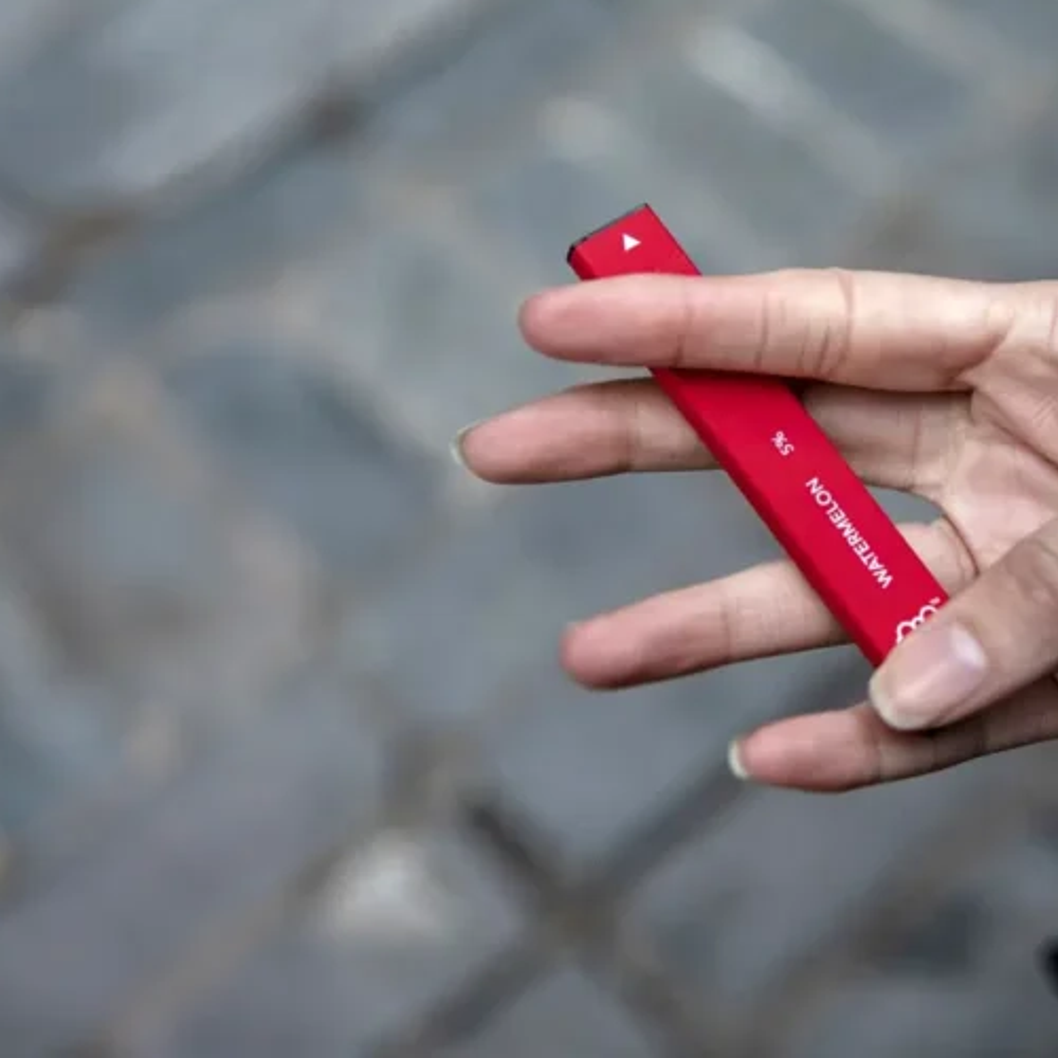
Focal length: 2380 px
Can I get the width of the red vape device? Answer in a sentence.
The estimated width of the red vape device is 1.5 centimeters.
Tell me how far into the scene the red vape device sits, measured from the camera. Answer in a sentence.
Looking through the camera, the red vape device is about 36.7 centimeters away.
